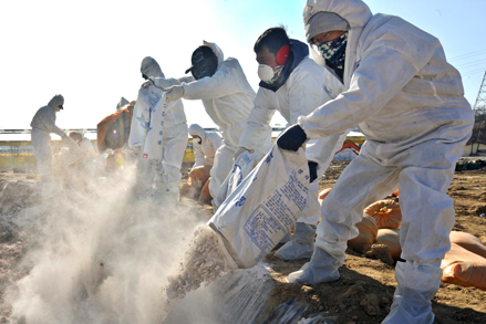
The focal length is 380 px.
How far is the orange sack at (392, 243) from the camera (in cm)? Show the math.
Edge pixels: (395, 229), (395, 261)
True span ≈ 32.9 cm
Apparent span = 261 − 229 = 32 px
Distance = focal length × true span ÷ apparent span = 380 × 32.9 ÷ 32 = 390.7 cm
